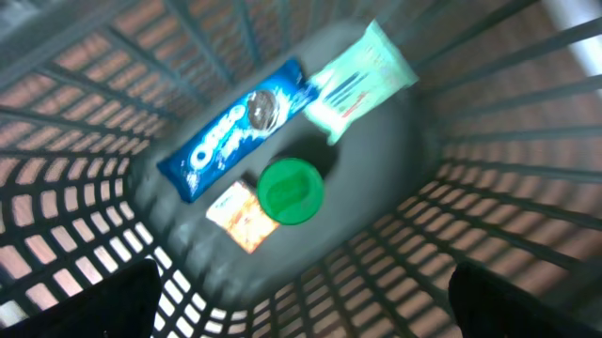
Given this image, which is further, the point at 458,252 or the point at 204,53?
the point at 458,252

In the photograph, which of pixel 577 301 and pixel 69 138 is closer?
pixel 577 301

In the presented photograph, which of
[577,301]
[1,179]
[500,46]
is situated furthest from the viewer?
[500,46]

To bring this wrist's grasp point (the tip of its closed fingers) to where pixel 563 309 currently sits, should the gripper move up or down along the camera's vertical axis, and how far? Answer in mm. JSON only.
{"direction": "down", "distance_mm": 46}

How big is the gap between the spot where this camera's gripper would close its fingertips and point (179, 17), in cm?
15.9

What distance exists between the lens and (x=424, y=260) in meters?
0.268

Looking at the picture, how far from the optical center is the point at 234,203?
35.1 cm

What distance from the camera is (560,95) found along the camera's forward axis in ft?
0.719

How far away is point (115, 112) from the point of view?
230 millimetres

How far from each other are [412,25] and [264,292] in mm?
345

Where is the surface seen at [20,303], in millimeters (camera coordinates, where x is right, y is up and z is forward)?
(-186, -89, 199)

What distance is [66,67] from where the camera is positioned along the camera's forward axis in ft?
0.513

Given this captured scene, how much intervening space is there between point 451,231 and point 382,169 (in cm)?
12.3

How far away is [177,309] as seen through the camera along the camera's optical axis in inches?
12.46

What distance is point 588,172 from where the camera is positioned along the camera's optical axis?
0.217 m

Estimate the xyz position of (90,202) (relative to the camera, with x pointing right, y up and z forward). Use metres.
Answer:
(-0.203, -0.032, 0.289)

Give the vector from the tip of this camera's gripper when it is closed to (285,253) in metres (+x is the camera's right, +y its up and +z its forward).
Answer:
(-0.021, -0.071, 0.285)

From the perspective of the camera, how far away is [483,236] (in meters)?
0.249

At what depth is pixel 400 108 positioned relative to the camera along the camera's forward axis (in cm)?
37.8

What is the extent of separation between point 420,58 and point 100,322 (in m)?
0.350

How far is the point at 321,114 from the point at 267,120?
0.065 meters

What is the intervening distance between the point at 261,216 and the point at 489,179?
24.0cm

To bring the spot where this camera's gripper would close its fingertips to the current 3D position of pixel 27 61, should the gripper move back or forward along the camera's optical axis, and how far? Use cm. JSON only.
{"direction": "forward", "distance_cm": 4.3}

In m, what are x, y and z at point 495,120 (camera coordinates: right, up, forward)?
(0.183, 0.046, 0.289)

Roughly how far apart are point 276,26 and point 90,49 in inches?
6.13

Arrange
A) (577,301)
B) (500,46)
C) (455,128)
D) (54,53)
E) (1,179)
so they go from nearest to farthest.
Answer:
1. (54,53)
2. (577,301)
3. (1,179)
4. (500,46)
5. (455,128)

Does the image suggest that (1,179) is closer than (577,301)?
No
